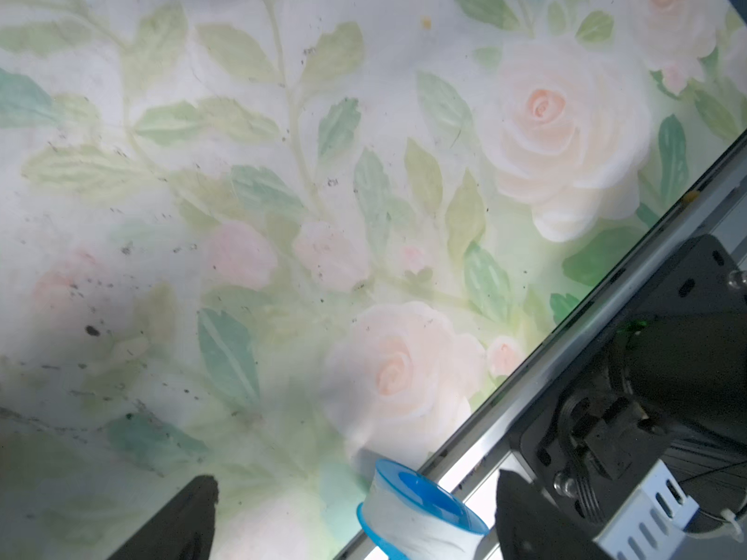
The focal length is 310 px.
If the end effector travels 3 centimeters straight along where it's pointed, does it stop short of the blue spool? Answer: nope
How far left or right should I steer the arm to line up with the blue spool? (Unit: centimetres) Answer: 4.6 centimeters to the right
Relative to the claw's center line in the wrist camera, how far up or down is the blue spool? (Unit: centimetres) Answer: 5.0 centimeters down
